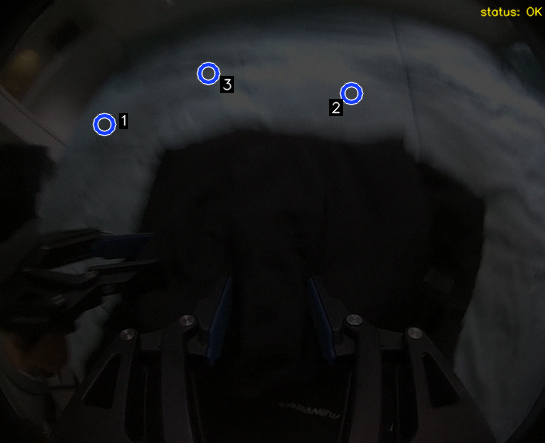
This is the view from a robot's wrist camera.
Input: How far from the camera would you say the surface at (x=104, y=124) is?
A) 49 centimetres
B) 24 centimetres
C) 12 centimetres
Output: A
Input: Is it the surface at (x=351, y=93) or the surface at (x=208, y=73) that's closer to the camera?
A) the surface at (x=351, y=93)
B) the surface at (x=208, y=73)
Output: A
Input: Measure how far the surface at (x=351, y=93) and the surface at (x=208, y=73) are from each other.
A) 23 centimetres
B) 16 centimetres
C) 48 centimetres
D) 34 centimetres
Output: D
